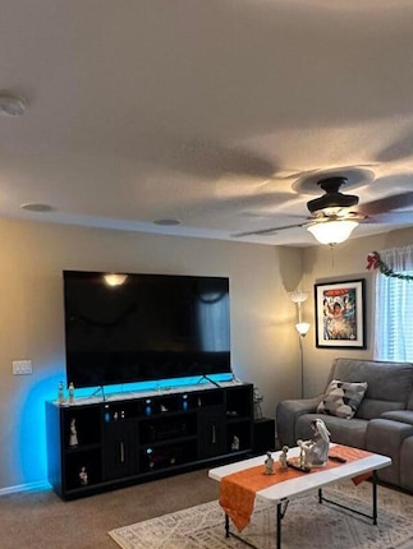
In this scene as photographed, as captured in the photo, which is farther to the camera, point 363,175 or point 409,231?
point 409,231

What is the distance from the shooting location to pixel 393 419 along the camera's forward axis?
415 centimetres

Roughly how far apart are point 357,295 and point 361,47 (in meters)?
4.05

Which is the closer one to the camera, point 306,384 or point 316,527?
point 316,527

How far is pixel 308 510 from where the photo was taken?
3.25 m

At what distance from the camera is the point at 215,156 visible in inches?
104

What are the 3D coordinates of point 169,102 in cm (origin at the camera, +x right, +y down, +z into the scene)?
(-17, -71, 202)

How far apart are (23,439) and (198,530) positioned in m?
1.87

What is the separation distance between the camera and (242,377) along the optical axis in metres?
5.32

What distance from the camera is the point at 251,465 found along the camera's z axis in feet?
10.0

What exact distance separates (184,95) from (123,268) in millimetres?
2742

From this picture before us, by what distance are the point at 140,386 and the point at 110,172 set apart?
231 centimetres

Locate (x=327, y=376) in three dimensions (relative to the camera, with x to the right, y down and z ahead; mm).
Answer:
(1515, 1341, 5589)

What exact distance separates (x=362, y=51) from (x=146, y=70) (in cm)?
76

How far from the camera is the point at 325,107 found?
2.13m

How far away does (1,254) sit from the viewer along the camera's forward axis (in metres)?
3.82

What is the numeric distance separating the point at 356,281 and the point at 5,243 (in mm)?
3904

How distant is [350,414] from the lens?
4543 mm

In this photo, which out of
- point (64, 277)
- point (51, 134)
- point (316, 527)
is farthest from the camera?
point (64, 277)

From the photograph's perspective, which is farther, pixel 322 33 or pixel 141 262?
pixel 141 262

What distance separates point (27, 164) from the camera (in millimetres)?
2606

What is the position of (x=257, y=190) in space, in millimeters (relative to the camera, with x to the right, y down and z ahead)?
(344, -557, 3335)

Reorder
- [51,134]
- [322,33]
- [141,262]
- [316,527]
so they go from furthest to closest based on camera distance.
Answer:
[141,262], [316,527], [51,134], [322,33]
